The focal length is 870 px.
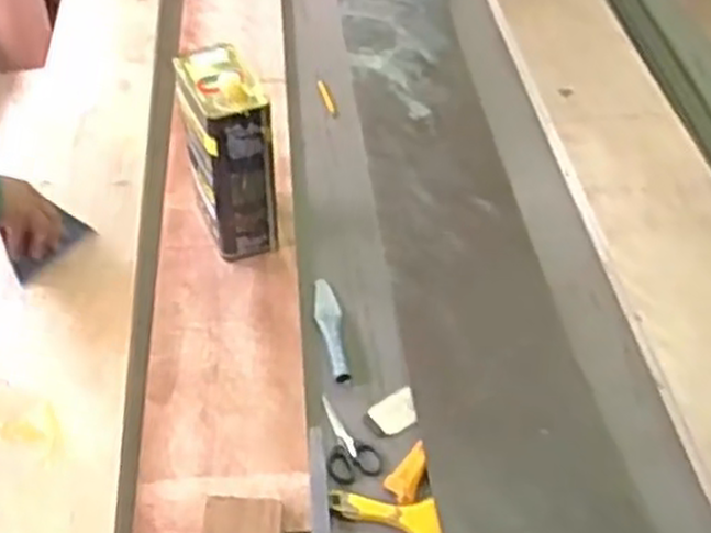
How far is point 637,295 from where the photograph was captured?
3.886 ft

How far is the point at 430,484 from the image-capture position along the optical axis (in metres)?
0.97

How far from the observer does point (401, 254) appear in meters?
1.28

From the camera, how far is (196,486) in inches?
37.78

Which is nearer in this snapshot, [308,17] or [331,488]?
[331,488]

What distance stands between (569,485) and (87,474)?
1.769ft

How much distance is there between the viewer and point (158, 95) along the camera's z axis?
1.55 metres

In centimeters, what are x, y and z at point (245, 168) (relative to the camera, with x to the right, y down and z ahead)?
(-14.8, -12.9, 116.6)

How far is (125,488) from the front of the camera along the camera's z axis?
94.8cm

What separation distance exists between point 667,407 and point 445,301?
0.31m

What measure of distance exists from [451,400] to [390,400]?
7.5cm

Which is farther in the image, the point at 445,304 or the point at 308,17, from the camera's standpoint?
the point at 308,17

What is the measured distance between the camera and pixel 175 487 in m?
0.96

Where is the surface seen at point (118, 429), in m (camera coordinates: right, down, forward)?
(-0.286, 0.195, 1.010)

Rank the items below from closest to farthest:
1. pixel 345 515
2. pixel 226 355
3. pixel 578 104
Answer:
pixel 345 515 → pixel 226 355 → pixel 578 104

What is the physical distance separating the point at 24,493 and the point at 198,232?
20.16 inches

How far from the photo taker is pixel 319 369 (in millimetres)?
1099

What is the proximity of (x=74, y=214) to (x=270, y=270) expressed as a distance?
317mm

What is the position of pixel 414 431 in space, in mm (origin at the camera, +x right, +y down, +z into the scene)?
(71, 200, 1040)

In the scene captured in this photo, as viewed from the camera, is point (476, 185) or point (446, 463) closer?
point (446, 463)

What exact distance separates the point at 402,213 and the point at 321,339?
11.91 inches

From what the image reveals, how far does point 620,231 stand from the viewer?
1.27 m

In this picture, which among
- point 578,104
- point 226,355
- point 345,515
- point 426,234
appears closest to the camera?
point 345,515
